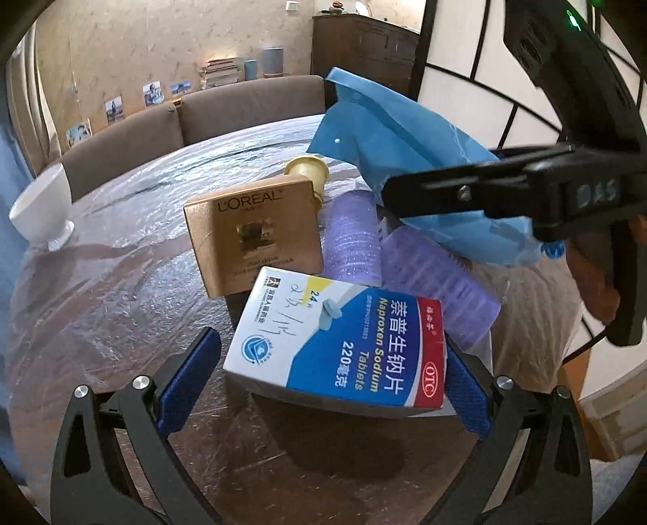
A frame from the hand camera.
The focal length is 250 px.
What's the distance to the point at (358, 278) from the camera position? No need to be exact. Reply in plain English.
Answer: From the viewpoint of this photo, the point at (358, 278) is 110 mm away.
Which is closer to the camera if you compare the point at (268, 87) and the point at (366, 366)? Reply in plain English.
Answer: The point at (268, 87) and the point at (366, 366) differ in depth, and the closer of them is the point at (366, 366).
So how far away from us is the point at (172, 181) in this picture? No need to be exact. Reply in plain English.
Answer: The depth of the point at (172, 181) is 210 mm.
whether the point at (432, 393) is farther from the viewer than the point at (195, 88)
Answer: No.
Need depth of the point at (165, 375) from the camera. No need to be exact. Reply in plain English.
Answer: From the look of it, the point at (165, 375) is 66 mm from the camera.
